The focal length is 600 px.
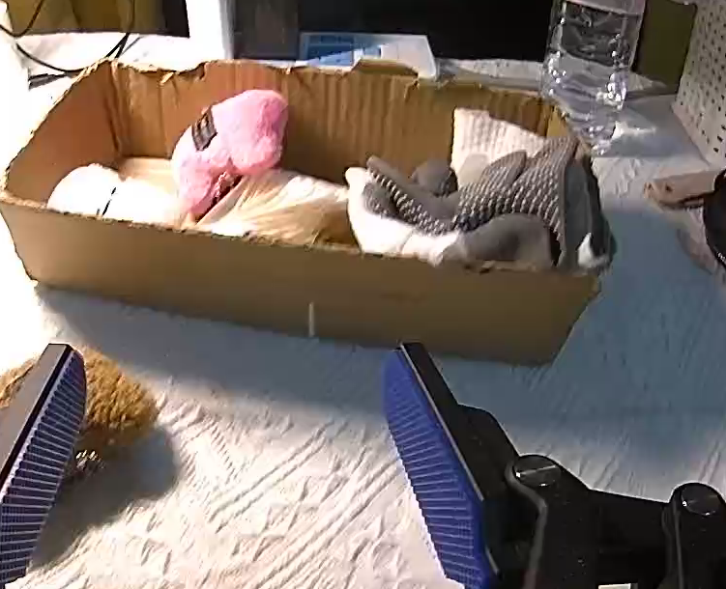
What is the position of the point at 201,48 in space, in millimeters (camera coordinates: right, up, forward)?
(-109, 171, 377)

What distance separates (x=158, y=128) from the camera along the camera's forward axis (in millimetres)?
326

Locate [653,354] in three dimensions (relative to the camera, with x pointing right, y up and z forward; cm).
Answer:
(14.6, -3.4, 27.2)

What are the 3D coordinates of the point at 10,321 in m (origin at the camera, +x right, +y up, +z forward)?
(-0.169, -0.018, 0.254)

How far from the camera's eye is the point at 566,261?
21.2cm

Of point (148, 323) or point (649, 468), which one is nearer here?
point (649, 468)

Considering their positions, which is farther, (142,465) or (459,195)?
(459,195)

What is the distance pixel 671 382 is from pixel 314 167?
8.94 inches

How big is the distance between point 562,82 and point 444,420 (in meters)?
0.32

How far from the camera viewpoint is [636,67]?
887 millimetres

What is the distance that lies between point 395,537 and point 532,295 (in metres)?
0.10

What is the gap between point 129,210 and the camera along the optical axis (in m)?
0.26

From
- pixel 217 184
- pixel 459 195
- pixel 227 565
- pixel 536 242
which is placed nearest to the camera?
pixel 227 565

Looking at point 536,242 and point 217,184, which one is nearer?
point 536,242

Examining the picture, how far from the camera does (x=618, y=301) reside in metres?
0.29

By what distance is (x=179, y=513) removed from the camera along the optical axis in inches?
8.13

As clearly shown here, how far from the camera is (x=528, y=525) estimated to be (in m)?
0.08

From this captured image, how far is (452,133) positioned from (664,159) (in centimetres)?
18.9

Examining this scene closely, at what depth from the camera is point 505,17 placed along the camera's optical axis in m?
0.85

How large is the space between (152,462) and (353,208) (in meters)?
0.14

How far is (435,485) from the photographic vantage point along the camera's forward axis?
9.6cm

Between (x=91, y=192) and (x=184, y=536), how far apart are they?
6.48 inches

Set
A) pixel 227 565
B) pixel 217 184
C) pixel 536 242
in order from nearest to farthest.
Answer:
pixel 227 565
pixel 536 242
pixel 217 184
